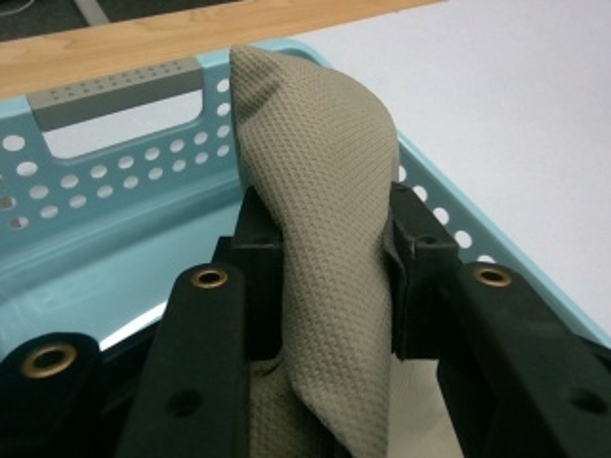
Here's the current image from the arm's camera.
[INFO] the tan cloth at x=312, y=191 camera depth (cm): 8.8
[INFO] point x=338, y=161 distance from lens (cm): 9.4
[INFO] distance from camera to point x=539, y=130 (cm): 38.2
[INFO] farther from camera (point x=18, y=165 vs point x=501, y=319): point x=18, y=165
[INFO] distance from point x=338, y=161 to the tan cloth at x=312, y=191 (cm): 1.1
